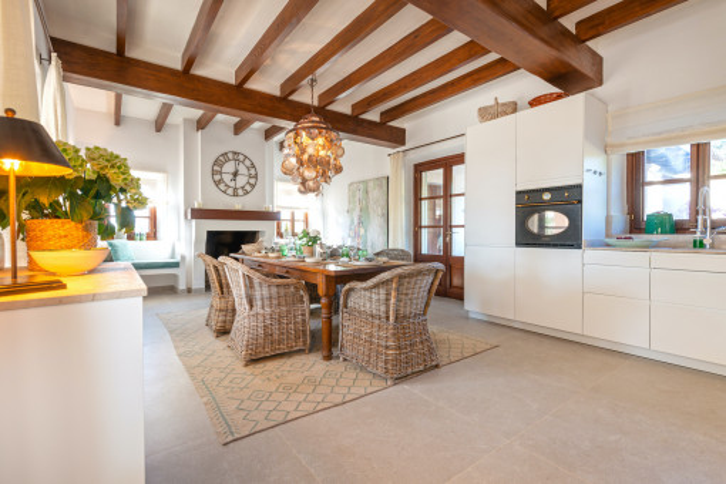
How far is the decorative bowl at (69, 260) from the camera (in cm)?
118.4
